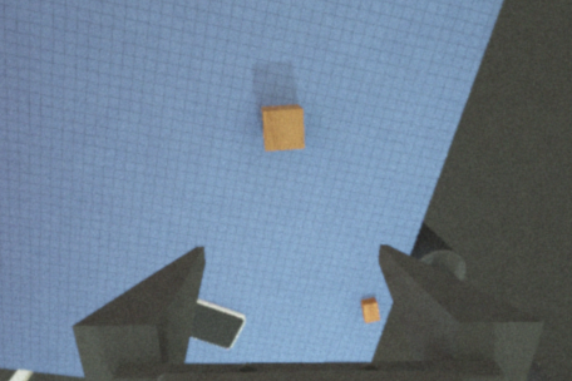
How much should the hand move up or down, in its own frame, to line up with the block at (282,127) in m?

0.005 metres up

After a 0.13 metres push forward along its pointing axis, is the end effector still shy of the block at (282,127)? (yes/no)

yes

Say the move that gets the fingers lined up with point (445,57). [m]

0.230 metres right; 0.089 metres up

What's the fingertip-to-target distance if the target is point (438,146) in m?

about 0.425 metres

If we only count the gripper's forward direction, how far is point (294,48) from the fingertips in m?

about 0.343 metres

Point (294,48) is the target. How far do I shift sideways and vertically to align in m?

0.022 metres right; 0.100 metres up

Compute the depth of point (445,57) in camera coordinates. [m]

about 0.475 metres

